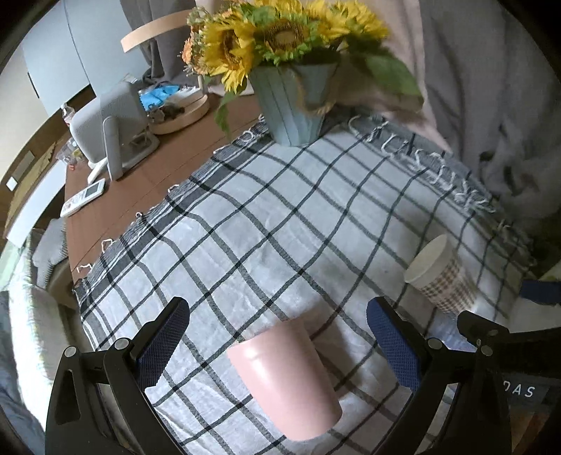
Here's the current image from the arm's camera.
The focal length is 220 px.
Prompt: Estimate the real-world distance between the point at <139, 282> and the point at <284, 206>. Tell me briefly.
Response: Just about 22.7 centimetres.

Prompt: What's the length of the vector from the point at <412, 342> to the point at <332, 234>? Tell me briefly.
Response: Roughly 20.6 centimetres in a straight line.

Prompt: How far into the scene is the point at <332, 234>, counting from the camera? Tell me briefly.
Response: I'd estimate 26.4 centimetres.

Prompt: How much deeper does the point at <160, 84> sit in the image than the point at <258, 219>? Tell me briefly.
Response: Close to 33.1 centimetres.

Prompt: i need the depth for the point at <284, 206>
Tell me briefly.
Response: Somewhere near 28.9 centimetres.

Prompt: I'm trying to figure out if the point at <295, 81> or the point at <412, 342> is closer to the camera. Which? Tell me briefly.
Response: The nearer one is the point at <412, 342>.

